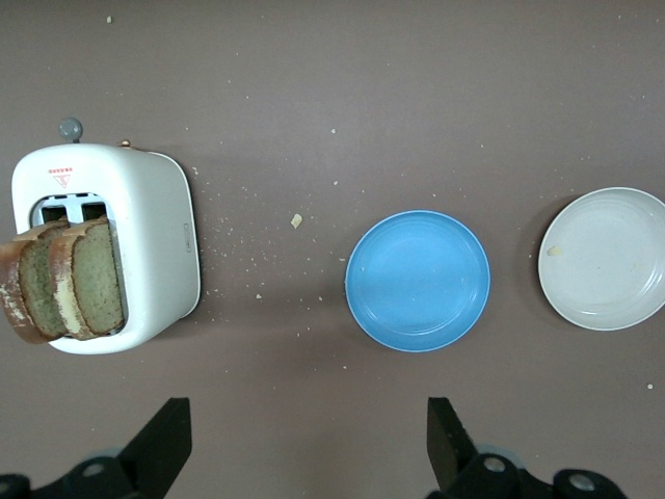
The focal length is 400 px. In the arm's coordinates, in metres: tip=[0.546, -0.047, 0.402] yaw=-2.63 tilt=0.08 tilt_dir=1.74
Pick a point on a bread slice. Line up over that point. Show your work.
Bread slice: at (26, 291)
Going straight down, the gripper lands at: (336, 249)
Error right in the image ≈ -0.267 m
Error up in the image ≈ 0.002 m
Image right, in the arm's axes = (cos(yaw), sin(yaw)) = (cos(-2.63), sin(-2.63)) = (-0.872, -0.490)
Image up, in the arm's axes = (-sin(yaw), cos(yaw)) = (0.490, -0.872)
Move = error right × image right + error up × image up = -0.267 × (-0.872, -0.490) + 0.002 × (0.490, -0.872) = (0.234, 0.129) m
Target = tip + move = (0.546, -0.047) + (0.234, 0.129) = (0.780, 0.082) m
Distance to move = √(0.234² + 0.129²) = 0.267 m
Lined up before moving (within 0.02 m)? 0.267 ≥ 0.02, so no
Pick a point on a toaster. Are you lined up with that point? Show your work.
Toaster: at (84, 182)
Going straight down, the gripper lands at: (336, 249)
Error right in the image ≈ -0.249 m
Error up in the image ≈ 0.097 m
Image right, in the arm's axes = (cos(yaw), sin(yaw)) = (cos(-2.63), sin(-2.63)) = (-0.872, -0.490)
Image up, in the arm's axes = (-sin(yaw), cos(yaw)) = (0.490, -0.872)
Move = error right × image right + error up × image up = -0.249 × (-0.872, -0.490) + 0.097 × (0.490, -0.872) = (0.265, 0.037) m
Target = tip + move = (0.546, -0.047) + (0.265, 0.037) = (0.811, -0.010) m
Distance to move = √(0.265² + 0.037²) = 0.268 m
Lined up (within 0.02 m)? 0.268 ≥ 0.02, so no
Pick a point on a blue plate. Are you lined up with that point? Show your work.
Blue plate: at (419, 267)
Going straight down, the gripper lands at: (336, 249)
Error right in the image ≈ 0.116 m
Error up in the image ≈ -0.028 m
Image right, in the arm's axes = (cos(yaw), sin(yaw)) = (cos(-2.63), sin(-2.63)) = (-0.872, -0.490)
Image up, in the arm's axes = (-sin(yaw), cos(yaw)) = (0.490, -0.872)
Move = error right × image right + error up × image up = 0.116 × (-0.872, -0.490) + (-0.028) × (0.490, -0.872) = (-0.115, -0.032) m
Target = tip + move = (0.546, -0.047) + (-0.115, -0.032) = (0.431, -0.079) m
Distance to move = √((-0.115)² + (-0.032)²) = 0.119 m
Lined up (within 0.02 m)? 0.119 ≥ 0.02, so no
